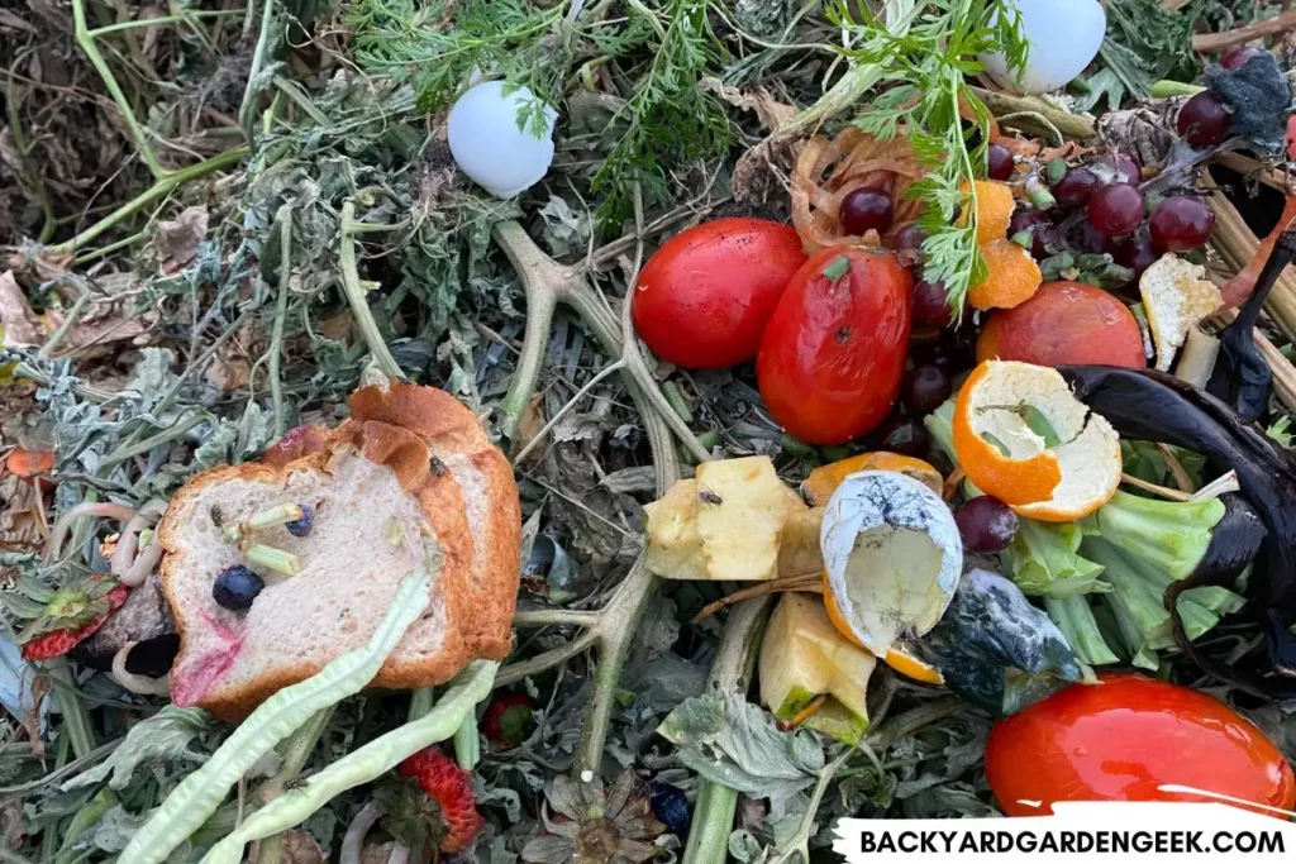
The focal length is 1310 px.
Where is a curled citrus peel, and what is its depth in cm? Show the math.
Location: (1034, 442)
Edge pixels: (965, 383), (1105, 501)
Span in pixels = sqrt((1105 - 965)**2 + (501 - 383)**2) = 183 px
Actual span ~ 5.9 cm
Distance = focal length * actual span / span in pixels = 1310 * 5.9 / 183 = 42.2 cm
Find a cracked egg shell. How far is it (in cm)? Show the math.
Location: (889, 557)
Edge pixels: (881, 472), (896, 643)
Span in pixels = sqrt((896 - 881)**2 + (643 - 472)**2) = 172 px
Actual span ~ 5.4 cm
Distance = focal length * actual span / span in pixels = 1310 * 5.4 / 172 = 41.1 cm
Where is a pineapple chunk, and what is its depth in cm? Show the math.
Location: (813, 664)
Edge pixels: (776, 609), (861, 733)
Span in pixels = sqrt((861 - 776)**2 + (733 - 609)**2) = 150 px
Actual span ~ 4.9 cm
Distance = focal length * actual span / span in pixels = 1310 * 4.9 / 150 = 42.8 cm
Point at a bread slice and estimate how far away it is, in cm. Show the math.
Location: (347, 552)
Edge pixels: (181, 633), (510, 475)
Span in pixels = sqrt((510 - 181)**2 + (633 - 475)**2) = 365 px
Actual span ~ 11.9 cm
Distance = focal length * actual span / span in pixels = 1310 * 11.9 / 365 = 42.7 cm
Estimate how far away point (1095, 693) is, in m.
0.421
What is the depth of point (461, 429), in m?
0.434
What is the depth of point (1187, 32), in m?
0.506
